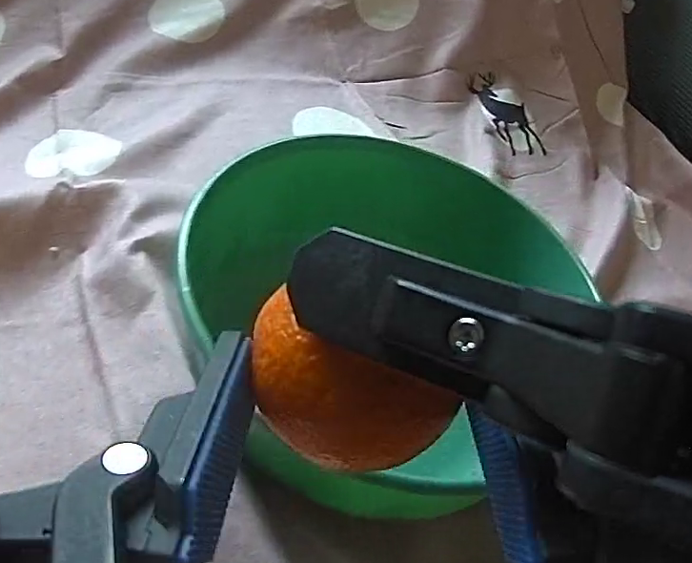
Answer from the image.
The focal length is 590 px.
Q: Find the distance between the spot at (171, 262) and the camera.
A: Somewhere near 289 millimeters.
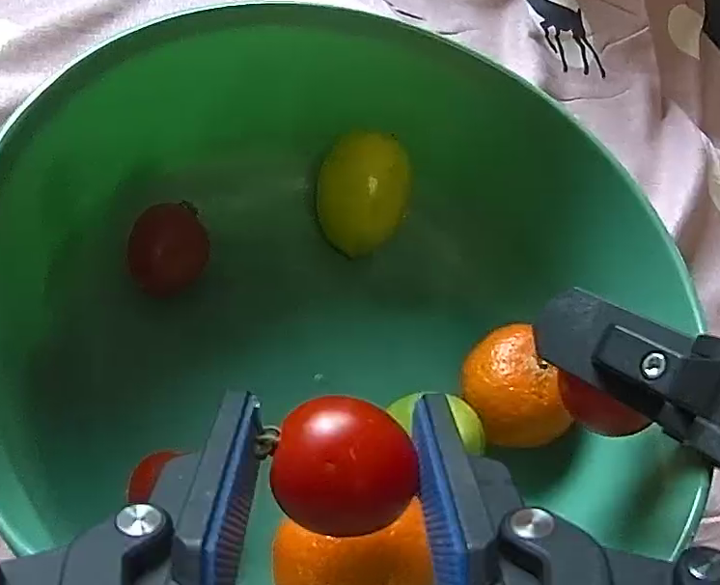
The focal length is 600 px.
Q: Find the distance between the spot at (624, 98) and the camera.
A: Somewhere near 396 millimeters.
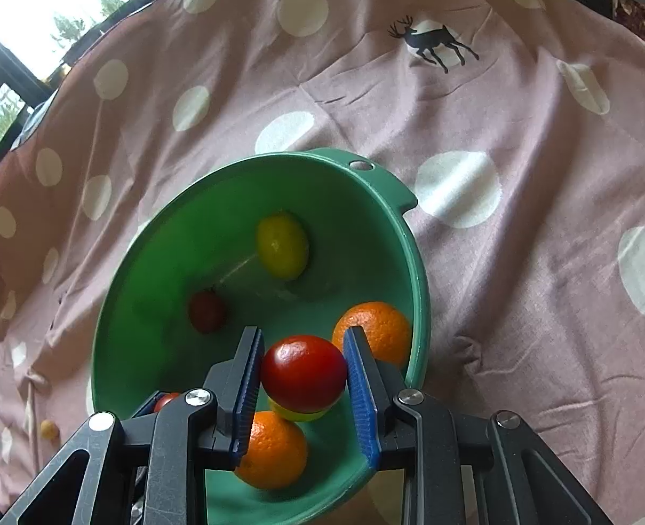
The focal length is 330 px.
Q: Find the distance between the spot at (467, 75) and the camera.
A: Somewhere near 266 millimeters.
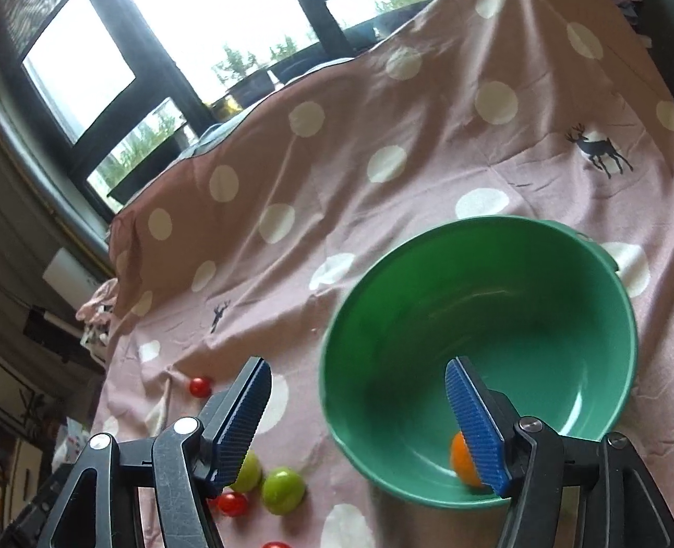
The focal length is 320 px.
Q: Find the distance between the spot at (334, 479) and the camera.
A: Somewhere near 209 millimeters.
